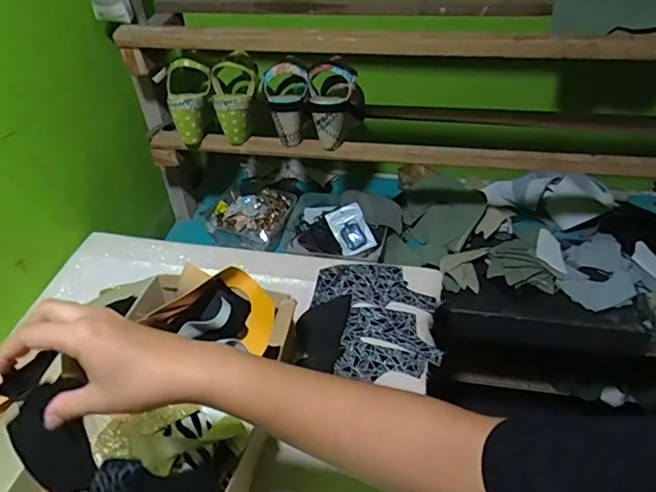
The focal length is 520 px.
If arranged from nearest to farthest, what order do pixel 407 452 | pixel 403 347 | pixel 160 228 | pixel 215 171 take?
pixel 407 452 < pixel 403 347 < pixel 160 228 < pixel 215 171

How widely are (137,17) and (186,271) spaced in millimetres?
473

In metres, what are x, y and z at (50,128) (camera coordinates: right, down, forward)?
(-0.424, -0.180, 0.790)

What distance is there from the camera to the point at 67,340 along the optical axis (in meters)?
0.329

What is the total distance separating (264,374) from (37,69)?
0.654 meters

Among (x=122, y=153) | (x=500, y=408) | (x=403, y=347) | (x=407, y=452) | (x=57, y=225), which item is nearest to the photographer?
(x=407, y=452)

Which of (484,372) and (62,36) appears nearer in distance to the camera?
(62,36)

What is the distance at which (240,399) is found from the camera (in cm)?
34.4

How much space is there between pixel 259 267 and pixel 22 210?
0.356m

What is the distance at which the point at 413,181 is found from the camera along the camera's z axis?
1168mm

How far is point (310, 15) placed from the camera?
0.885 meters

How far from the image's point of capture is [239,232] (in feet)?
3.359

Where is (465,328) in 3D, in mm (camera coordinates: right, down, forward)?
(255, 153, 958)

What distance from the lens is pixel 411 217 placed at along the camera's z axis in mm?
1089

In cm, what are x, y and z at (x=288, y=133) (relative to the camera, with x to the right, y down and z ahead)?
(-6.8, -19.3, 88.1)

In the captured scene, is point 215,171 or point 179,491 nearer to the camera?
point 179,491

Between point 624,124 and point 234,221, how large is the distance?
0.727 metres

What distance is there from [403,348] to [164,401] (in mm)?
441

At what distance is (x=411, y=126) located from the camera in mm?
1061

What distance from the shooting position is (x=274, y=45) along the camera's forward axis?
79.5 centimetres

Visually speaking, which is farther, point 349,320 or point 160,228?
point 160,228

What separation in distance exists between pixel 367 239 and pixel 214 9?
501mm

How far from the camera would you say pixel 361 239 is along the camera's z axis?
0.991 meters
